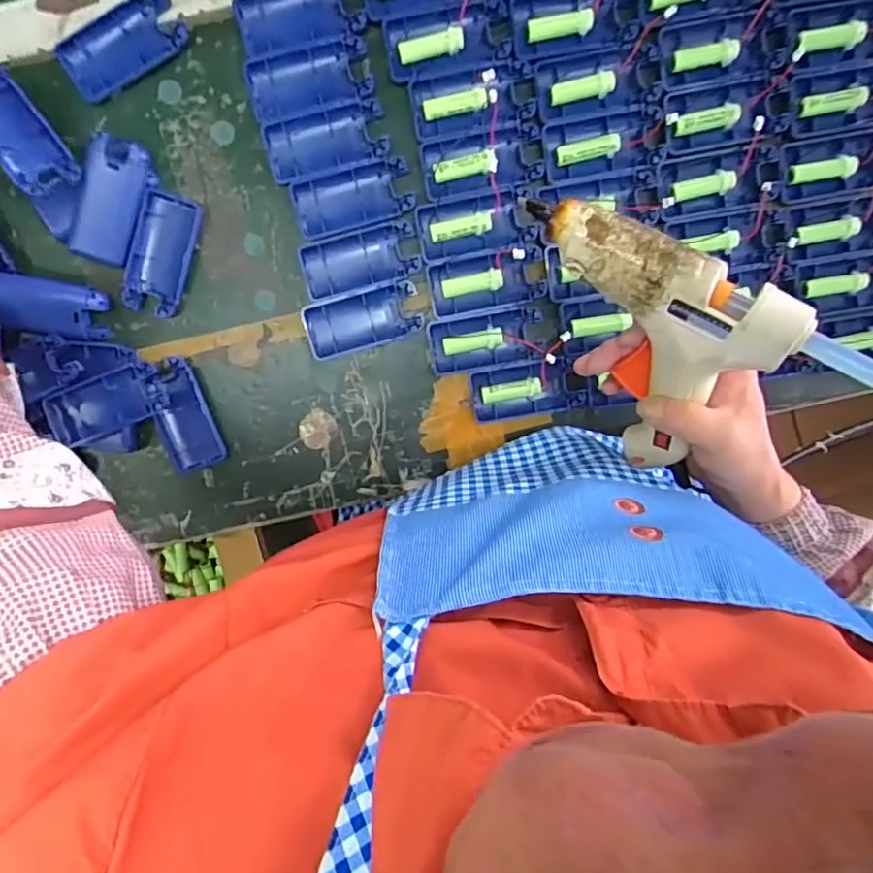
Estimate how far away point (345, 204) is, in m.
0.459
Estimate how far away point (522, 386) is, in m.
0.471
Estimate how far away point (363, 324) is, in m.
0.464
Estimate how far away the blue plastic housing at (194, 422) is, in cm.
48.3
